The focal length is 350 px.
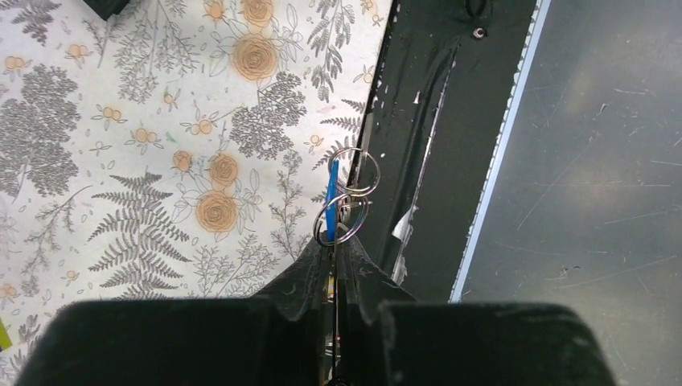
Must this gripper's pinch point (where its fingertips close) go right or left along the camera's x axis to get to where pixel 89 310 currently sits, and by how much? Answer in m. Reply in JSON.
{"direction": "left", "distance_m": 0.022}

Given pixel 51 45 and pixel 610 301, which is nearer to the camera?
pixel 51 45

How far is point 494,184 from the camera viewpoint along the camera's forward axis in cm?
32.1

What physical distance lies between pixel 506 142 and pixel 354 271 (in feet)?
0.90

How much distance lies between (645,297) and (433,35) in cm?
32.3

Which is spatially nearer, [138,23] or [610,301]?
[138,23]

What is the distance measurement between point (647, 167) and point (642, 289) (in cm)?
11.8

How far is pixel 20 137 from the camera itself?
0.32 meters

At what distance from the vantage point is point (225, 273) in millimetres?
335

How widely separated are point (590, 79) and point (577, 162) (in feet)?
0.25

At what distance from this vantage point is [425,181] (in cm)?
32.1

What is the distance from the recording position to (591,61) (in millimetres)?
307

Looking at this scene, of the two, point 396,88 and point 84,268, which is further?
point 84,268

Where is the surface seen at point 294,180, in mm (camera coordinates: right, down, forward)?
(-45, -15, 324)

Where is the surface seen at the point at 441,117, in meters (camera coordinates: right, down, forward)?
(0.090, -0.072, 0.314)

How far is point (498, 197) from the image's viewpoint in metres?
0.32

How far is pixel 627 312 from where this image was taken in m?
0.33

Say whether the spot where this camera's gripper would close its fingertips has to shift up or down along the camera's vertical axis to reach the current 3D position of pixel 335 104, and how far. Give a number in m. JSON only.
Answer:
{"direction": "up", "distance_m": 0.102}

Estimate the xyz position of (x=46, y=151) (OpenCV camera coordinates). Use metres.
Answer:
(-0.280, -0.043, 0.323)

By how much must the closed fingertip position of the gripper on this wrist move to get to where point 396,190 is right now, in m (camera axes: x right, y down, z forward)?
(0.052, -0.024, 0.174)

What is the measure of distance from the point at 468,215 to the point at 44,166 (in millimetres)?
404

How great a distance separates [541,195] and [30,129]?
48.3 cm

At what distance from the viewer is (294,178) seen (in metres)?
0.32

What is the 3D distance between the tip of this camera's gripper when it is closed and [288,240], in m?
0.19

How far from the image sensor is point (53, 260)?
33.6 centimetres
